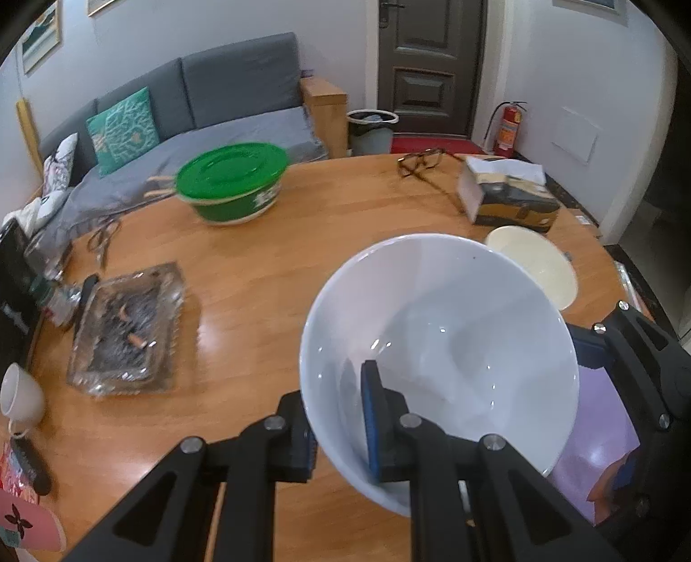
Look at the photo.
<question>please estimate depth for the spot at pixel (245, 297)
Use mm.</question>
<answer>297 millimetres.</answer>
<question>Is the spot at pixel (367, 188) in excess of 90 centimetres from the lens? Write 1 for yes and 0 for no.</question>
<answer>0</answer>
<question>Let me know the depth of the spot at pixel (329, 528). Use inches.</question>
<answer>5.8 inches.</answer>
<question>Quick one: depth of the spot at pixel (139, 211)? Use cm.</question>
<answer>45.4 centimetres.</answer>
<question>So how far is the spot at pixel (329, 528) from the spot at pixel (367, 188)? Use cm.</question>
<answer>45.5 centimetres.</answer>
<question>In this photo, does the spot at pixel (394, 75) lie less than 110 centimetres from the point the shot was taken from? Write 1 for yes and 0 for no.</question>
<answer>0</answer>
